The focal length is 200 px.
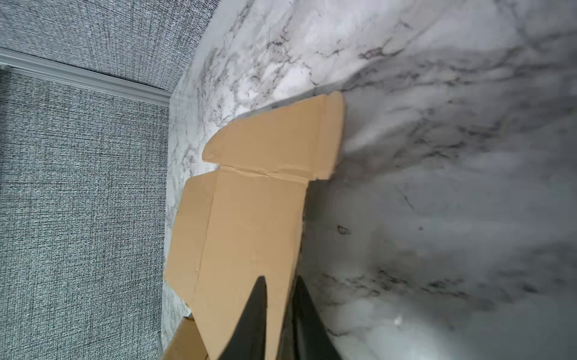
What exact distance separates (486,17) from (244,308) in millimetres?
136

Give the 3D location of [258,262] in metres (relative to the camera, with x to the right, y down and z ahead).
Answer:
(-0.016, 0.056, 0.139)

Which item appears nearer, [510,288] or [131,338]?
[510,288]

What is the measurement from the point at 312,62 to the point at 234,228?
5.34 inches

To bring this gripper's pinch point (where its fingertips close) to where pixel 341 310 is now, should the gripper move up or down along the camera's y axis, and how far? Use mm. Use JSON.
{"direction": "down", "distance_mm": 23}

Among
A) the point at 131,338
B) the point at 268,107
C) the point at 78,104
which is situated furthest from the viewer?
the point at 131,338

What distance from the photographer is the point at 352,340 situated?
111 mm

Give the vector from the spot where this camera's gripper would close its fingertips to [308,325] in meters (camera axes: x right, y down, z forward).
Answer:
(0.009, -0.002, -0.026)

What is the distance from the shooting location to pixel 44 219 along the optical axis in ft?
1.787

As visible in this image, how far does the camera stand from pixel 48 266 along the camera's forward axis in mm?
547

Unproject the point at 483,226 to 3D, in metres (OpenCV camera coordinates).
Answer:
(0.073, 0.017, 0.072)

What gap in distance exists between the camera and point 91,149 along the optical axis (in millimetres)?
609

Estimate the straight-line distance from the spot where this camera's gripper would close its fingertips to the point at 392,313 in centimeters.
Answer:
5.3

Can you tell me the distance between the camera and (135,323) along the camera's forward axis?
650 millimetres

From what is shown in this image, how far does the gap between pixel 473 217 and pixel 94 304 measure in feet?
2.899

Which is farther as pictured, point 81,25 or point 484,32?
point 81,25

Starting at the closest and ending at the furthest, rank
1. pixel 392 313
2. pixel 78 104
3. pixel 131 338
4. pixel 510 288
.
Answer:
pixel 510 288, pixel 392 313, pixel 78 104, pixel 131 338

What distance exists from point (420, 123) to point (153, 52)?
0.579 m

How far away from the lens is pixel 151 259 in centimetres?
67.4

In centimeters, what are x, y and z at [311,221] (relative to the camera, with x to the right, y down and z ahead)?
(2.1, 3.0, 13.9)

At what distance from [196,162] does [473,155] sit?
37.9 centimetres

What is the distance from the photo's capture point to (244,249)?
154 mm

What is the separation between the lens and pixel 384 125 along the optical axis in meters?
0.102

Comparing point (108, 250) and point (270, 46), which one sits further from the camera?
point (108, 250)

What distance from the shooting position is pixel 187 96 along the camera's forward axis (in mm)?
467

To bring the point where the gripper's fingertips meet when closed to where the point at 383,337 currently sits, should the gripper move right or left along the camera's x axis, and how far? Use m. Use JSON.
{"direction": "right", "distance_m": 0.049}

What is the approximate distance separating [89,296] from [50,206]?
264 millimetres
